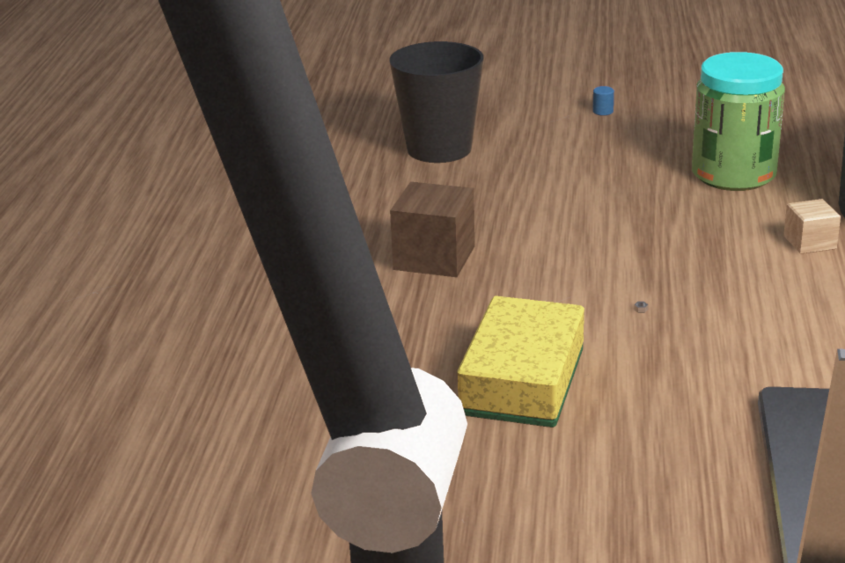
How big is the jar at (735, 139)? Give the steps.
Real size ≈ 12.7 cm
Edge pixels: (731, 190), (744, 52)
Size in the image = √((744 - 731)² + (190 - 52)²) = 139 px
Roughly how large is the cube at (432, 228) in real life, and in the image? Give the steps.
Real size ≈ 7.7 cm
Edge pixels: (428, 273), (437, 184)
Size in the image = √((437 - 428)² + (273 - 184)²) = 89 px
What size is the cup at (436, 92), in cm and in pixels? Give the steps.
Real size ≈ 12.2 cm
Edge pixels: (436, 41), (436, 162)
Size in the image = 162 - 41 = 121 px
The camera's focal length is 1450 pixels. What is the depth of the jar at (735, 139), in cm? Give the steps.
Distance = focal length × real size / size in the image = 1450 × 12.7 / 139 = 132.5 cm
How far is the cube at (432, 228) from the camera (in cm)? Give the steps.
Distance = focal length × real size / size in the image = 1450 × 7.7 / 89 = 125.4 cm
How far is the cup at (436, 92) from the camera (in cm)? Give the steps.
Distance = focal length × real size / size in the image = 1450 × 12.2 / 121 = 146.2 cm
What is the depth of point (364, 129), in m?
1.481
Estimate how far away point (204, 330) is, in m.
1.148
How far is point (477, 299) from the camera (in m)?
1.175
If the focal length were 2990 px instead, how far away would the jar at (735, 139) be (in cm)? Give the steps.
Distance = focal length × real size / size in the image = 2990 × 12.7 / 139 = 273.2 cm
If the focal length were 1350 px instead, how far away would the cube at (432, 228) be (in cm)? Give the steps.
Distance = focal length × real size / size in the image = 1350 × 7.7 / 89 = 116.8 cm
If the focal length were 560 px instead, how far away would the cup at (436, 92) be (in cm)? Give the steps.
Distance = focal length × real size / size in the image = 560 × 12.2 / 121 = 56.5 cm
